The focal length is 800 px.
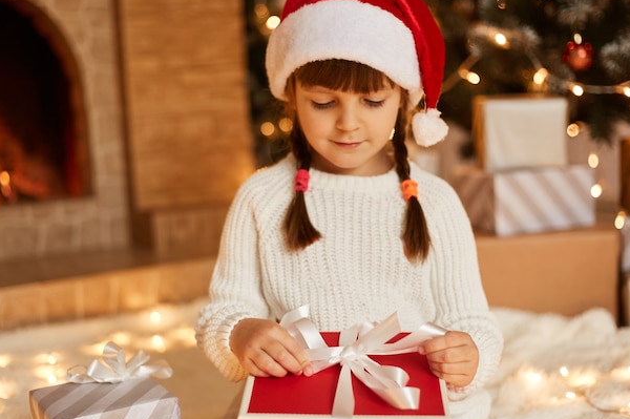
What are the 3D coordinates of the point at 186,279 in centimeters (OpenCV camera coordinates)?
(-38, 21, 232)

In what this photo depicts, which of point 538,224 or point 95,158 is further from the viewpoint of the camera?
point 95,158

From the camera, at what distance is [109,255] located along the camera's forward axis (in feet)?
8.25

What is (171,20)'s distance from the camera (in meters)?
2.62

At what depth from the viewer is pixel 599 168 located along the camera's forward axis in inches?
121

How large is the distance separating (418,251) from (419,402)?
383 mm

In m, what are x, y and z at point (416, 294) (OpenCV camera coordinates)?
(0.16, 0.14, 1.28)

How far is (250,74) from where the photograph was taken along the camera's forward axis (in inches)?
121

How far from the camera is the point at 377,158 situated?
1.36 meters

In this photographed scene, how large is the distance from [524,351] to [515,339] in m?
0.06

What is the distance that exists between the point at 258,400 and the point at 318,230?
0.41 m

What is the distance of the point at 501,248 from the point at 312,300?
34.4 inches

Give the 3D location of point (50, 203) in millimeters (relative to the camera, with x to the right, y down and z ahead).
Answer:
(-856, -20, 2576)

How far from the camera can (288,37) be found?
122cm

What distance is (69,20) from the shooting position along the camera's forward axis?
2.56 metres

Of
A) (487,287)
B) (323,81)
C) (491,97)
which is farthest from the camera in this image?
(491,97)

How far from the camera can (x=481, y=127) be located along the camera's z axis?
6.89 ft

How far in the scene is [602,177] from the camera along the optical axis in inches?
121

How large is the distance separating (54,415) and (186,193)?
1.63 metres

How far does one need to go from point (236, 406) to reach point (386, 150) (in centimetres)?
50

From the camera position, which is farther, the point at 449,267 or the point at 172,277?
the point at 172,277

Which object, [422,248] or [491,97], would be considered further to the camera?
[491,97]

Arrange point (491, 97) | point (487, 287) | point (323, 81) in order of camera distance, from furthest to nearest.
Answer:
point (491, 97), point (487, 287), point (323, 81)
